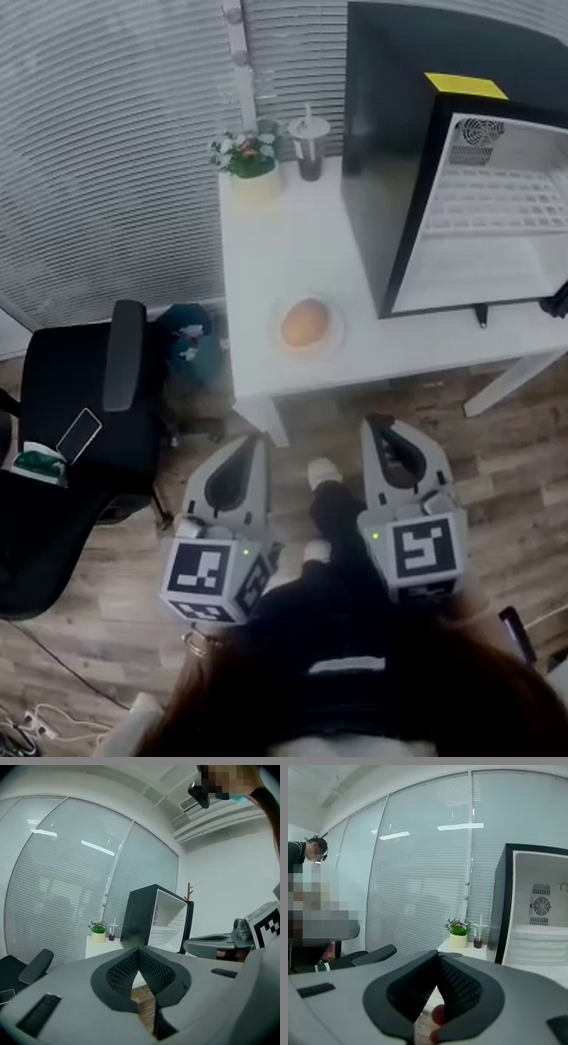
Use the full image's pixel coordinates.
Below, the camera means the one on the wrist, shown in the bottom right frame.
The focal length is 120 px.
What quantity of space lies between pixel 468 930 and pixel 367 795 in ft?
8.262

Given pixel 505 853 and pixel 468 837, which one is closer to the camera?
pixel 505 853

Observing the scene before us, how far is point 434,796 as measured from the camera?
34.93 inches

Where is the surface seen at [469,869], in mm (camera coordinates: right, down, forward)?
(299, -253, 786)

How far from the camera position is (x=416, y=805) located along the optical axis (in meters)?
0.982

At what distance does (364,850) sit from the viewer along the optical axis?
134.9 centimetres

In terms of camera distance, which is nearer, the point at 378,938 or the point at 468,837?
the point at 468,837

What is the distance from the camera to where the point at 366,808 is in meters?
1.412

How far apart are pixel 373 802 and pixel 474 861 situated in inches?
71.03

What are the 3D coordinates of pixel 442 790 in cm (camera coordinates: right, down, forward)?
(12.4, -112.8, 84.9)

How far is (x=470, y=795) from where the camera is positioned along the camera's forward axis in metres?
0.733

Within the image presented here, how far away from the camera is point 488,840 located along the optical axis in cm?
71.4

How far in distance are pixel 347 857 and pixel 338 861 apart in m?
0.374

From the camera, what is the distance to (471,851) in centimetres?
77.6

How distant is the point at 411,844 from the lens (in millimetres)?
1014

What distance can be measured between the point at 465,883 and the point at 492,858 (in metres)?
0.267

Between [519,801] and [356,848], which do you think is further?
[356,848]
